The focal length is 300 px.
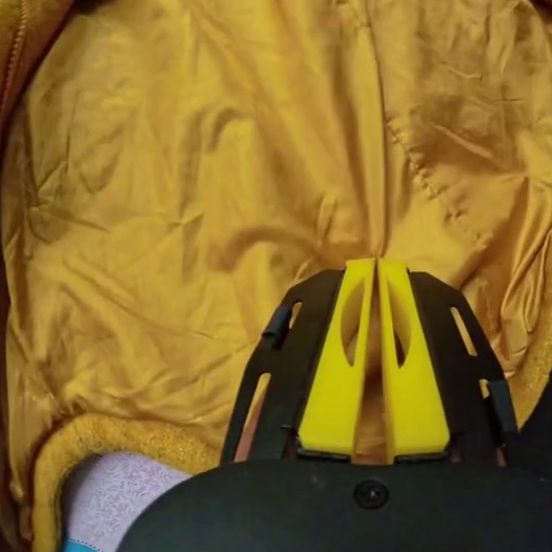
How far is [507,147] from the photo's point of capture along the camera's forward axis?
6.26 inches

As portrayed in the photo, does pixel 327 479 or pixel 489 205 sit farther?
pixel 489 205

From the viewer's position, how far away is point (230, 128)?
150 mm

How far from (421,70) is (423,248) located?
12.2 centimetres

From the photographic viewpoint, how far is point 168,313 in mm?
158

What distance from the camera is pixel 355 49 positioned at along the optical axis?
148 millimetres

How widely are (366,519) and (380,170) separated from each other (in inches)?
6.01

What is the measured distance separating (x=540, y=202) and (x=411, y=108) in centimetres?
12.3

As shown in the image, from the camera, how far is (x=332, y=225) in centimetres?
15.2

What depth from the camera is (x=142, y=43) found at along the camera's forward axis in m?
0.145

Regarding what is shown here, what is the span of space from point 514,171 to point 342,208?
0.471 ft

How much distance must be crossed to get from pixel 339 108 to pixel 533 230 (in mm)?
157

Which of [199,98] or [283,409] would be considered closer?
[283,409]

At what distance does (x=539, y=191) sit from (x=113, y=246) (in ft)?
0.954

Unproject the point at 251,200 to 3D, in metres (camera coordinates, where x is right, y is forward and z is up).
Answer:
(-0.013, 0.149, 0.038)

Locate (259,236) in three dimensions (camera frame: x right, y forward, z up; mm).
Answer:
(-9, 152, 20)

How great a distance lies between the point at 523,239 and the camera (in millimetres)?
151

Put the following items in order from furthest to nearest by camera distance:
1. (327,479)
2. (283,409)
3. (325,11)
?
1. (325,11)
2. (283,409)
3. (327,479)

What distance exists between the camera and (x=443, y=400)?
0.062m

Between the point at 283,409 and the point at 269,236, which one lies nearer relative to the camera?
the point at 283,409

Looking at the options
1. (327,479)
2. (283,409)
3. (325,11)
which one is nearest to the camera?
(327,479)

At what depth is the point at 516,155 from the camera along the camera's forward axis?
0.524ft

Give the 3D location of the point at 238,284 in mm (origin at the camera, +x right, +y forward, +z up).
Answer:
(-20, 156, -4)
